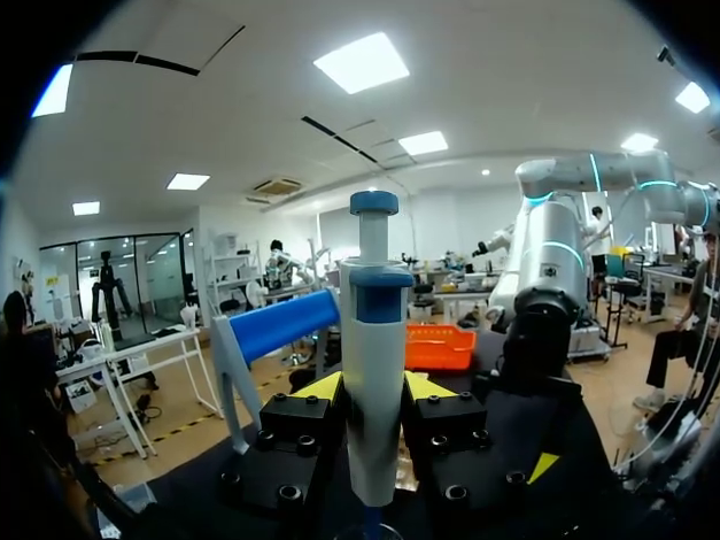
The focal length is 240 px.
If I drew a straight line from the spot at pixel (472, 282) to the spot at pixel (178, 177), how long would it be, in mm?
Roughly 3892 mm.
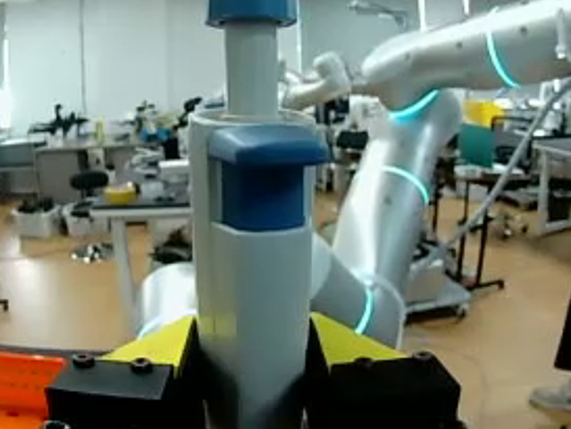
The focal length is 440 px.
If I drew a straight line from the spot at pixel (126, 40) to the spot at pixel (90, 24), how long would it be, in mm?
Roughly 477 mm.
